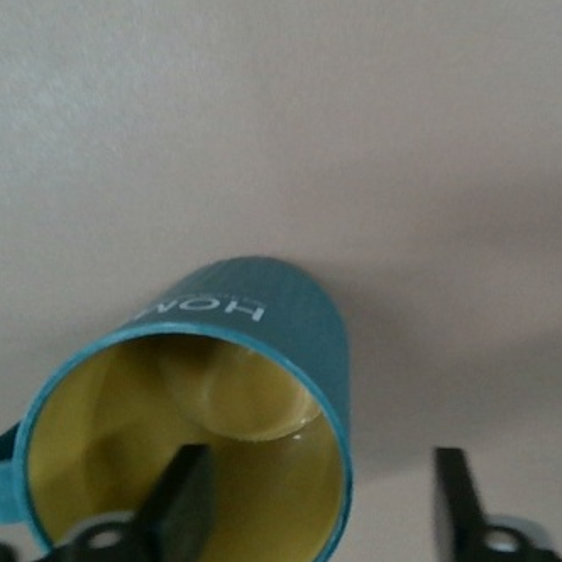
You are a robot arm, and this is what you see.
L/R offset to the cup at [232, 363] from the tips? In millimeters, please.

Estimate: 41 mm to the left.

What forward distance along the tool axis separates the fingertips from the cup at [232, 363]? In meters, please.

0.090 m.

